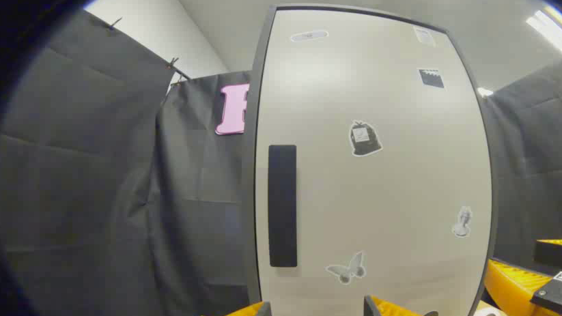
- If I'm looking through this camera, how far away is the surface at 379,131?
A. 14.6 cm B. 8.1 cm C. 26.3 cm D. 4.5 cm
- C
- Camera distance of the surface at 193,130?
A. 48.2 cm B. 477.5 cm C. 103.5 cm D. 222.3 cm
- C
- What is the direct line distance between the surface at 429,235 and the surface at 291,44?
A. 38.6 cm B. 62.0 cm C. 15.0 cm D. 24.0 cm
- A
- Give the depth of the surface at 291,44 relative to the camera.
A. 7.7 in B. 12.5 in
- B
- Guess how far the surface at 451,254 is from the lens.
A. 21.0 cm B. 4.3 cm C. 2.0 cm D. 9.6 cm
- A
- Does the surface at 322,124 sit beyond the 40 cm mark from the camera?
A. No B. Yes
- A
